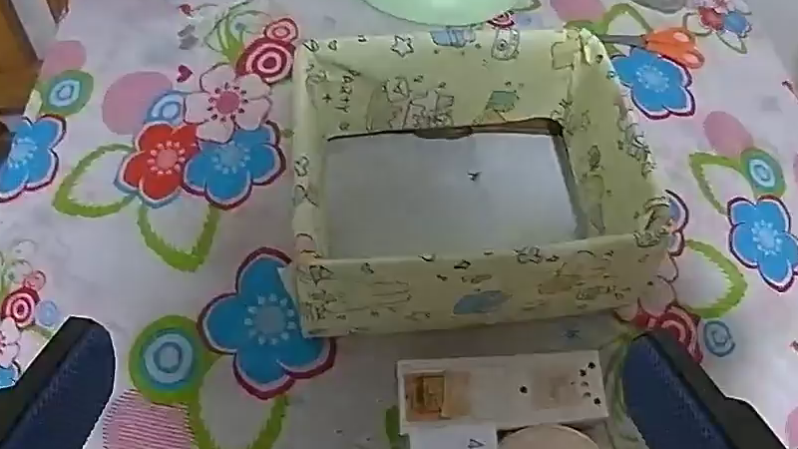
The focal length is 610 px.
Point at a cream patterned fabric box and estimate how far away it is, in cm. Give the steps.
Location: (449, 75)
Edges: (463, 28), (489, 323)
Apparent size = sqrt((489 - 463)**2 + (323 - 28)**2) = 296 px
True size ~ 17.8 cm
Depth = focal length * true size / apparent size = 610 * 17.8 / 296 = 36.7 cm
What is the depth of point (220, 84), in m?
0.475
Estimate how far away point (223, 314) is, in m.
0.360
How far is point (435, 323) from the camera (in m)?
0.337
